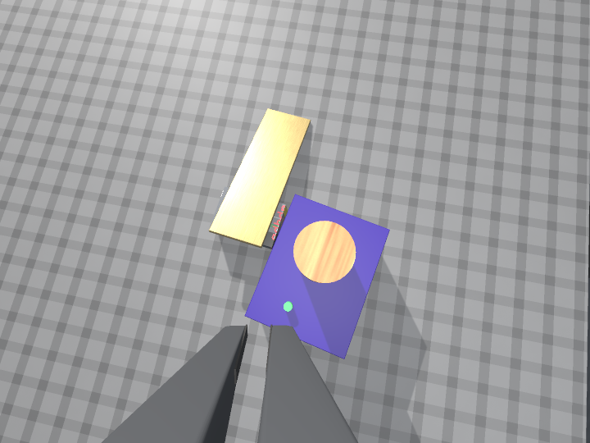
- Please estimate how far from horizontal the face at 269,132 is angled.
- 15 degrees
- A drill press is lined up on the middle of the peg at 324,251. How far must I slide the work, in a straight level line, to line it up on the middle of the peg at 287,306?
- 5 cm
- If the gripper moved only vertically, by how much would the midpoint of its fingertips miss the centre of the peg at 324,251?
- 5 cm
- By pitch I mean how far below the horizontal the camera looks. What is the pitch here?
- 78 degrees
